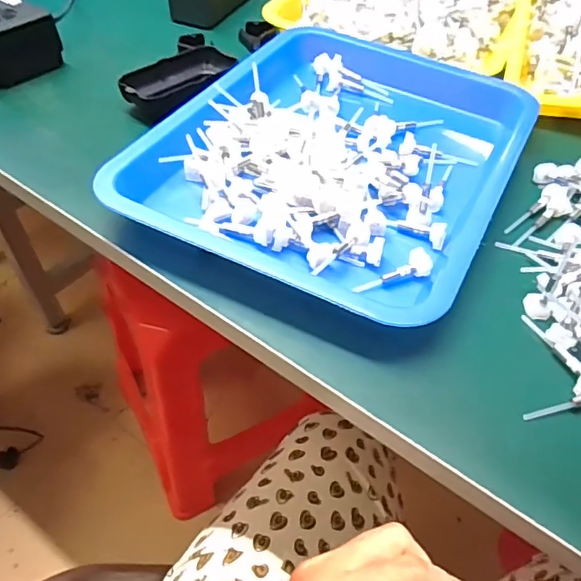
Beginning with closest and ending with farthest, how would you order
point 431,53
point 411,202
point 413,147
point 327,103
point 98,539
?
point 411,202, point 413,147, point 327,103, point 431,53, point 98,539

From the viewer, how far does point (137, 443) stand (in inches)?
44.05

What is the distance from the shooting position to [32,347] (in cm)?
124.9

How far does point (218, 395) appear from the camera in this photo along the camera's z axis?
1.085 m

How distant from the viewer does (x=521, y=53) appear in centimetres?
54.9

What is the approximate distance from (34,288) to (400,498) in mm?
942

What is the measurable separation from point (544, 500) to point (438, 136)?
1.062ft

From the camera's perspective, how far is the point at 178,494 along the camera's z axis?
3.102ft

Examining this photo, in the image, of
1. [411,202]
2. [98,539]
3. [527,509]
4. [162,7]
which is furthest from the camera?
[98,539]

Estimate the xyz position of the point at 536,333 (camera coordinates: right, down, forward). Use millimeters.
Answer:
(161, 28, 338)

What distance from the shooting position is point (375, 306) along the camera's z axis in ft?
1.040

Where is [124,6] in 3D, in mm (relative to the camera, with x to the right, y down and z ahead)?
(-192, -330, 650)

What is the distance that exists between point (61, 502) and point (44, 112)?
2.636ft

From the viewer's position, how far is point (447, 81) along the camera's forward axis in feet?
1.738

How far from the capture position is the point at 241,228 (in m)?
0.388

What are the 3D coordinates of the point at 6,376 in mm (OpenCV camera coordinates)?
(-613, 188, 1179)

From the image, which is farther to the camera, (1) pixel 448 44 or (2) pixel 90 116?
(1) pixel 448 44

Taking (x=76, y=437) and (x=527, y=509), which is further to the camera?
(x=76, y=437)

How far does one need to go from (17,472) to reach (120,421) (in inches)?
8.03

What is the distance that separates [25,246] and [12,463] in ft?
1.392

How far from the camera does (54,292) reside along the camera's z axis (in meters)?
1.221

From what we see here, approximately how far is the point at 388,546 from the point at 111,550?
956mm

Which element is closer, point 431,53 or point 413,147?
point 413,147
